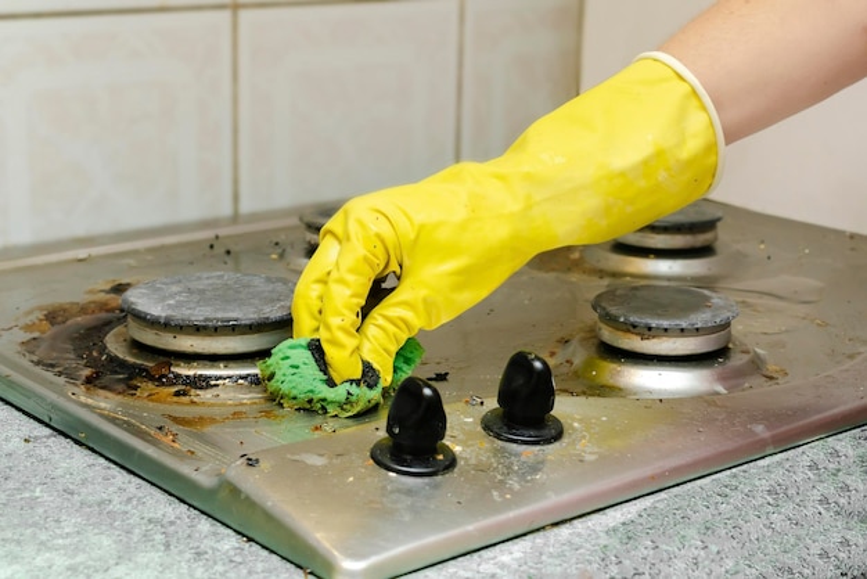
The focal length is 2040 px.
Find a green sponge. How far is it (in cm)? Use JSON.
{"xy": [316, 384], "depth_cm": 109.6}
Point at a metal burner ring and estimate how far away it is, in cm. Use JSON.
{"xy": [664, 340], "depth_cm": 118.6}
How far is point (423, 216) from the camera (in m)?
1.13
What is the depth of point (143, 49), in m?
1.39
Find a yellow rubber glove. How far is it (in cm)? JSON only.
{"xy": [508, 211], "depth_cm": 115.4}
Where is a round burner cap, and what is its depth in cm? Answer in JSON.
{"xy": [211, 312], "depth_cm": 116.3}
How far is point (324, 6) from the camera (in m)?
1.48
